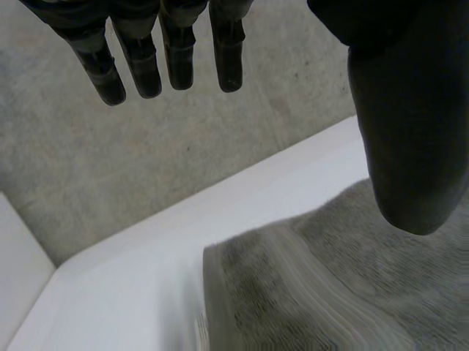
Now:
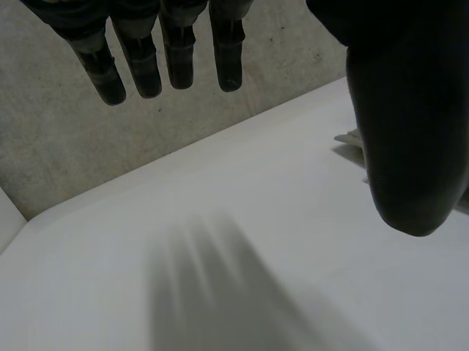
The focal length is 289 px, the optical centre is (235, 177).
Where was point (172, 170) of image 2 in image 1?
[206, 212]
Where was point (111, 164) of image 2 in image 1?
[139, 206]
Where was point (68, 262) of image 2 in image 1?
[108, 321]
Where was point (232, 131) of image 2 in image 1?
[262, 168]
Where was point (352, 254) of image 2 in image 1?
hidden
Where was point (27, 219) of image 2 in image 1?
[56, 266]
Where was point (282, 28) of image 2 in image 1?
[306, 63]
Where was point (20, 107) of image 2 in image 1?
[53, 152]
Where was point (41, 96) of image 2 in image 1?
[73, 141]
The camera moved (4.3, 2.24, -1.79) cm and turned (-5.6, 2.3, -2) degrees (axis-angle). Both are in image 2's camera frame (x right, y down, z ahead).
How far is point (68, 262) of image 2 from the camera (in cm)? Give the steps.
Same point in image 1: (108, 321)
Lens distortion: small
With the camera's turn undone = (108, 321) rotated by (5.6, -2.3, 2) degrees = (95, 285)
Parallax in x = 95 - 68 = 27 px
Pixels from centre = 95 - 235 = -140 px
Depth = (focal length × move right - pixels from centre × move ahead) / parallax = (289 × 4.3 - (-140) × (-1.79)) / 27 = (1242.7 - 250.6) / 27 = 992.1 / 27 = 36.7 cm
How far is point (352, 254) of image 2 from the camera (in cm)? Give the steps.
Same point in image 1: hidden, so can't triangulate
Depth ≈ 21.4 cm
